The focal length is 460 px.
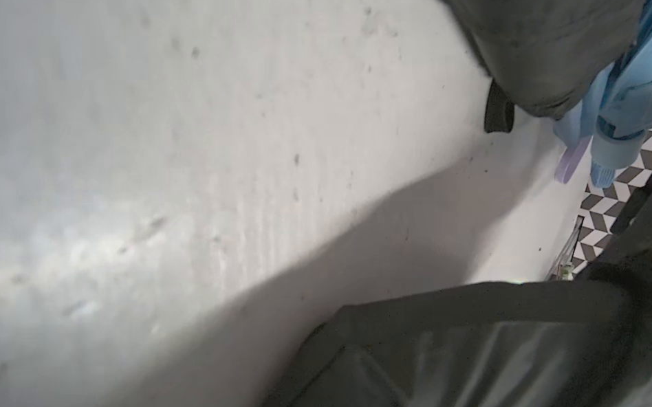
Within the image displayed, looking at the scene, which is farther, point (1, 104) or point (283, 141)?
point (283, 141)

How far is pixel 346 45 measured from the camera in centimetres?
7.7

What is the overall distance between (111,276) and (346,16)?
5.0cm

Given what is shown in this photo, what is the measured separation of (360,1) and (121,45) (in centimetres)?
4.3

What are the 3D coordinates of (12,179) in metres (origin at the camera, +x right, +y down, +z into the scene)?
(-0.029, -0.002, 0.045)

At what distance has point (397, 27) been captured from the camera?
0.298ft

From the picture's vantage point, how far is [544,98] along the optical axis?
0.458 feet

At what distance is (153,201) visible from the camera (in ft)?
0.182

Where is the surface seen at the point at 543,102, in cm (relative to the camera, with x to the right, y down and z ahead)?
(7.1, -3.0, 14.7)

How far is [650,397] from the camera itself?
0.121m

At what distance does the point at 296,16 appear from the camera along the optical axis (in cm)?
6.5

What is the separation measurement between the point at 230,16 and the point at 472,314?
3.24 inches

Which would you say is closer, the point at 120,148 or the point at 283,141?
the point at 120,148

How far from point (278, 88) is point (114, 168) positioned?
0.082 ft

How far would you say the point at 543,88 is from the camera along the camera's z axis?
0.423 feet

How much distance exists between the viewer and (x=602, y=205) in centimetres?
66.3

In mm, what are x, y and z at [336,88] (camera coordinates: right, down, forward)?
(2, -18, 78)

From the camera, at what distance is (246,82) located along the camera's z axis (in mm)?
61

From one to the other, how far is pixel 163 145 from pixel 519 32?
78 mm

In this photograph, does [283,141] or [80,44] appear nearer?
[80,44]

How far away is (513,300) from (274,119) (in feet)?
0.270
